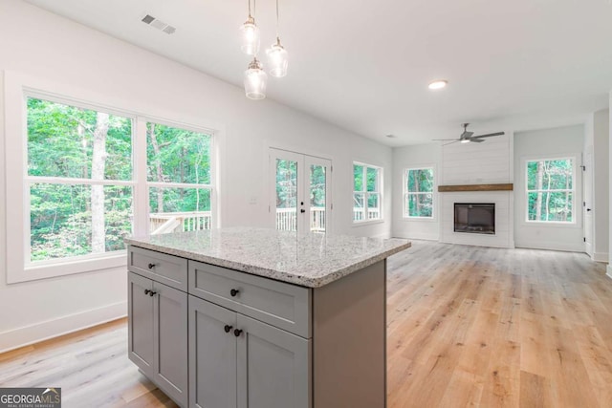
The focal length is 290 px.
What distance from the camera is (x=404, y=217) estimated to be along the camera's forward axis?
8.46 m

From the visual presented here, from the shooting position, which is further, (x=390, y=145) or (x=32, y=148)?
(x=390, y=145)

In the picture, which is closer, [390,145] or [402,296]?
[402,296]

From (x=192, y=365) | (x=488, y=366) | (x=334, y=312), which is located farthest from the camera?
(x=488, y=366)

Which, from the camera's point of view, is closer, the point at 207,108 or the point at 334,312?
the point at 334,312

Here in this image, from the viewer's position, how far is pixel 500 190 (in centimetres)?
675

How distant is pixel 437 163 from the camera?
7832 mm

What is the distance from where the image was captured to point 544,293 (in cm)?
347

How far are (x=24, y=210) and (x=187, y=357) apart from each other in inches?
81.6

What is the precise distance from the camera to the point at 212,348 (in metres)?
1.30

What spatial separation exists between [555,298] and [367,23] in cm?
364

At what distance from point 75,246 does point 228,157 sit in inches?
76.1

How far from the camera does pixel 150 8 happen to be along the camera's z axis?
2355 millimetres

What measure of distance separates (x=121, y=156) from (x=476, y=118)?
5904 millimetres

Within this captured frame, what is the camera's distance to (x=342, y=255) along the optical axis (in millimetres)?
1256

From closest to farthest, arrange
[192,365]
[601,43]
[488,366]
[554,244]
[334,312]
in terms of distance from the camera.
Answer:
1. [334,312]
2. [192,365]
3. [488,366]
4. [601,43]
5. [554,244]

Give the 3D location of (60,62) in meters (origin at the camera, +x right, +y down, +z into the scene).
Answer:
(-2.13, -1.23, 2.48)

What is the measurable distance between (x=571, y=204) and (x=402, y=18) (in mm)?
6515

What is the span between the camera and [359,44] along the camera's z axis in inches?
113

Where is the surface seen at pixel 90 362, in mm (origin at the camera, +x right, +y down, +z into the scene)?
(-1547, 1139, 2053)

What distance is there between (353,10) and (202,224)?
2.85 metres

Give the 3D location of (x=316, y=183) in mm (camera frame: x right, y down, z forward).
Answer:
(196, -391, 5574)

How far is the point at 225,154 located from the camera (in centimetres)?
384
